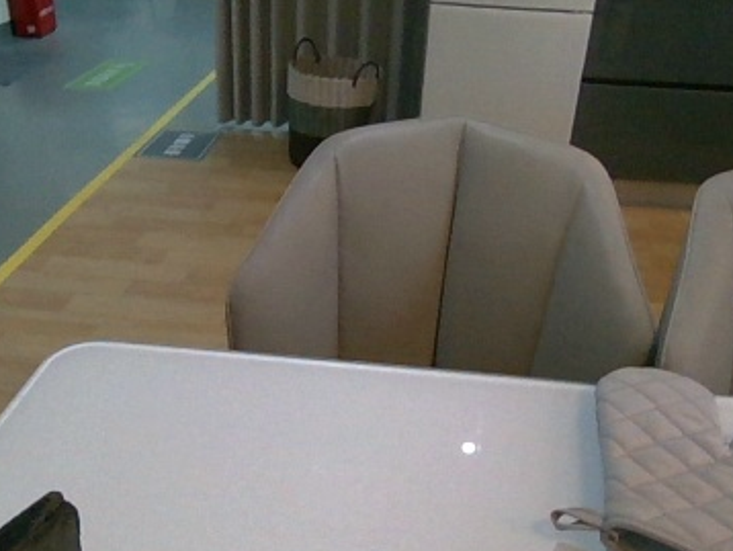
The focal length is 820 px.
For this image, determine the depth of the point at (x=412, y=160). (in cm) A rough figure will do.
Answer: 89 centimeters
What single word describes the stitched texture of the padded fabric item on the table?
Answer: Quilted
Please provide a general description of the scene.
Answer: A white table with a rounded corner stands in the foreground, with a padded fabric item resting on its right side and upholstered chairs behind it. Beyond the chairs are a wood-look floor, a handled basket, a curtain and some cabinets or appliances. To the left, a yellow line runs along the edge of a blue-grey floor area.
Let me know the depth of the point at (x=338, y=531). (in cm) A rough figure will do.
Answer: 58 centimeters
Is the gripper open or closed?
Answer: This cannot be determined, as only a small dark part that may belong to the gripper is visible.
